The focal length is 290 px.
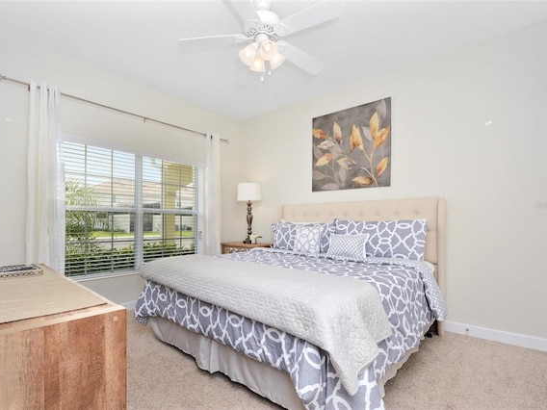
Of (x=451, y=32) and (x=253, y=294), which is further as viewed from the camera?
(x=451, y=32)

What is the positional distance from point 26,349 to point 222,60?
286cm

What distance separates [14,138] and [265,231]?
9.87ft

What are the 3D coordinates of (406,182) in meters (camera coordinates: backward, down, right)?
(-3.10, -0.23, 1.38)

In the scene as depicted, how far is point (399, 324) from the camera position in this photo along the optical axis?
70.1 inches

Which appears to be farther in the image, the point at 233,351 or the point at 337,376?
the point at 233,351

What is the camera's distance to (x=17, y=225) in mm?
2513

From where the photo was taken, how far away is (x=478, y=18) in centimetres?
240

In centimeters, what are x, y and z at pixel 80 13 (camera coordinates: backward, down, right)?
(-226, -151, -153)

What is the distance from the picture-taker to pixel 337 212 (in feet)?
11.3

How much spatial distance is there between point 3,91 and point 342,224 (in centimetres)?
336

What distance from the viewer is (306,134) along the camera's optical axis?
390 cm

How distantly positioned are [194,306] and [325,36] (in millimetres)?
2438

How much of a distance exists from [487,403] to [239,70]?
3.34 meters

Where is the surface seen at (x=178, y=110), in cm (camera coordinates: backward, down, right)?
(-385, -126, -127)

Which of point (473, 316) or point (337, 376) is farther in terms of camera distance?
point (473, 316)

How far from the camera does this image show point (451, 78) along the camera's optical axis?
2871 mm

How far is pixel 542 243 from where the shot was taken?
243 cm

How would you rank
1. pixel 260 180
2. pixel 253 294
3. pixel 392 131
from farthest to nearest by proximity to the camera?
pixel 260 180, pixel 392 131, pixel 253 294

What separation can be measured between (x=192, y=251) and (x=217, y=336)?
7.70 ft

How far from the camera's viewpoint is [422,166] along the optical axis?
301 cm

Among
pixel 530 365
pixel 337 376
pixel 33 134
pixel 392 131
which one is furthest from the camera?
pixel 392 131

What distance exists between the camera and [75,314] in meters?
0.85
